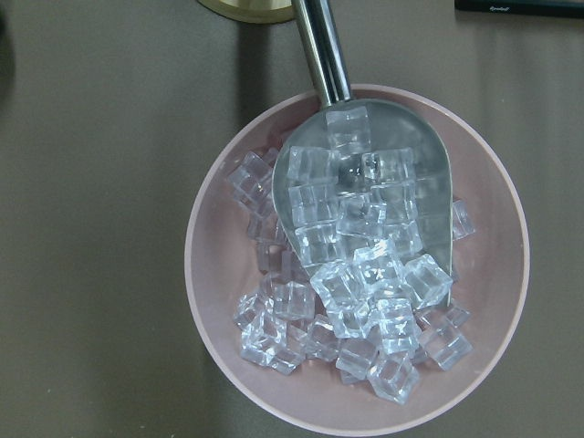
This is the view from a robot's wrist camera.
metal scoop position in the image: (321, 51)
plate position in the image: Not found
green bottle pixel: Not in this picture
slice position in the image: No slice visible
